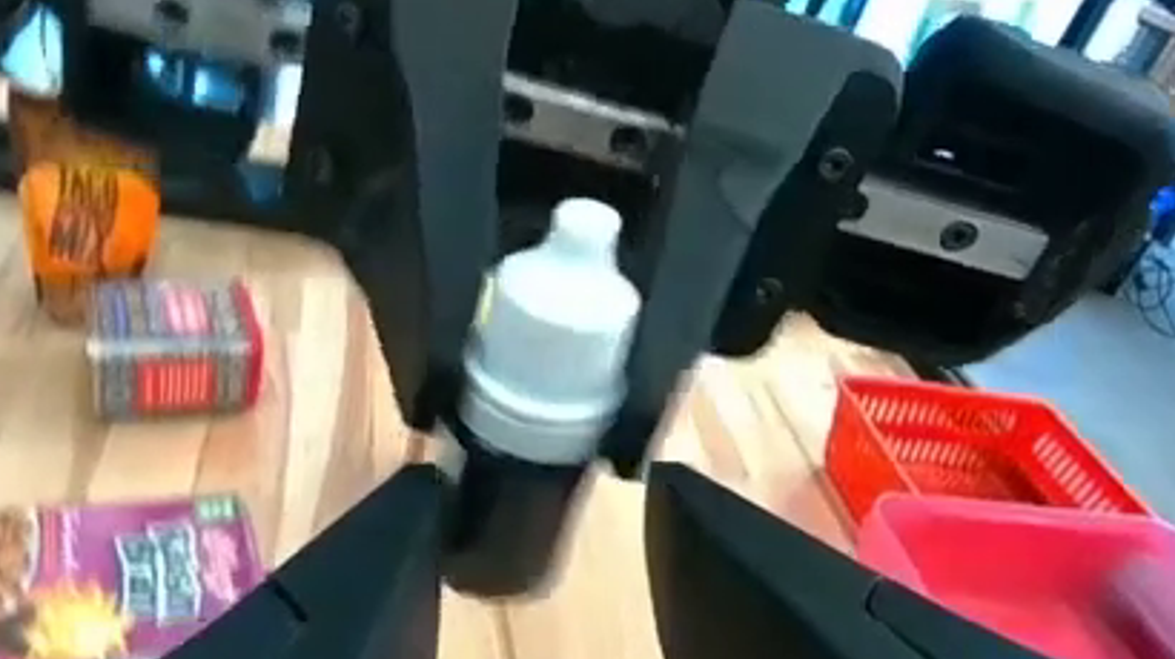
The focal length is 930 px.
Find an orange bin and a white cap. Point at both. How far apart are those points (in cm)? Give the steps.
Orange bin: pixel (929, 439), depth ≈ 58.2 cm
White cap: pixel (548, 348), depth ≈ 8.8 cm
Difference in the image plane ≈ 28.6 cm
Depth difference = 58.2 - 8.8 = 49.4 cm
Straight-line distance = √(difference in the image plane² + depth difference²) = √(28.6² + 49.4²) = 57.1 cm
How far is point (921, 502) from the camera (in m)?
0.450
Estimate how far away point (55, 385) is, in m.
0.475
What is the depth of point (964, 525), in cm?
45.7
